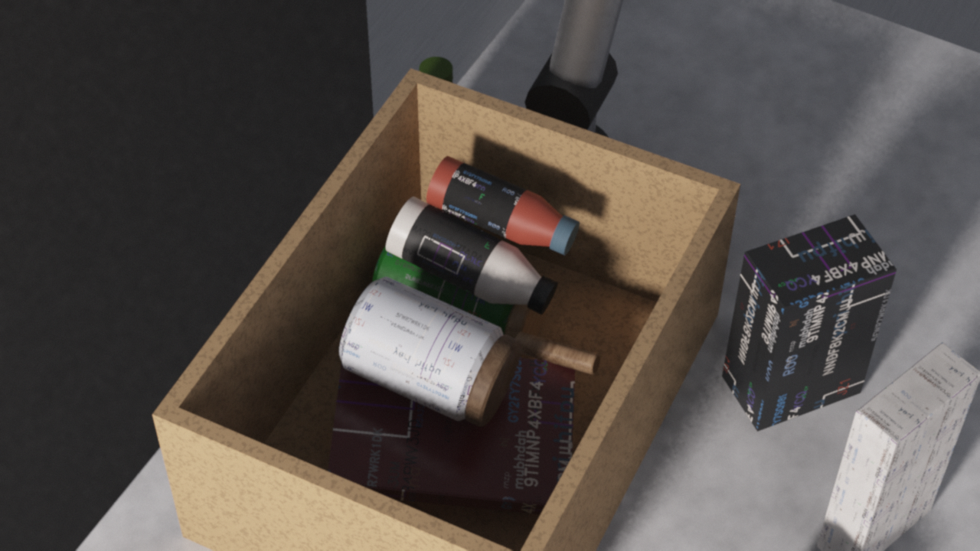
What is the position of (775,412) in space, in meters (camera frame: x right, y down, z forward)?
(0.237, 0.114, 1.448)

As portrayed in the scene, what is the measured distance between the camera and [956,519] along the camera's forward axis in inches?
55.38

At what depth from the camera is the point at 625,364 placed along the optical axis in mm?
1291

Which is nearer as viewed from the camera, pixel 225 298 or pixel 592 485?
pixel 592 485

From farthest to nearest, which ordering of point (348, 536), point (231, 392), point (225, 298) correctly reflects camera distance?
point (225, 298) → point (231, 392) → point (348, 536)

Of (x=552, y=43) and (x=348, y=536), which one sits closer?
(x=348, y=536)

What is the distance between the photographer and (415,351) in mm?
1330

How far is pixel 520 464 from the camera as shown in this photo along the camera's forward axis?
137.1 centimetres

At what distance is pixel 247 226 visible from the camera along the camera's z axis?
2.142 metres

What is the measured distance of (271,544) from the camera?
52.22 inches

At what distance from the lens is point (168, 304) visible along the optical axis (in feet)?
6.682

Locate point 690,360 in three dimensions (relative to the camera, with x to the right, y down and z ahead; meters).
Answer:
(0.171, 0.073, 1.490)

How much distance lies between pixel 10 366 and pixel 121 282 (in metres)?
0.181

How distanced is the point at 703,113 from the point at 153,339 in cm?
72.7

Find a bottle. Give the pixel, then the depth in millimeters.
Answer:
[467,257], 1420 millimeters

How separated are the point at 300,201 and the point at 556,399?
36.05 inches

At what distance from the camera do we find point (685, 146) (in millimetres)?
1668

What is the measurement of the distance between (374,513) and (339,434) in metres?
0.164
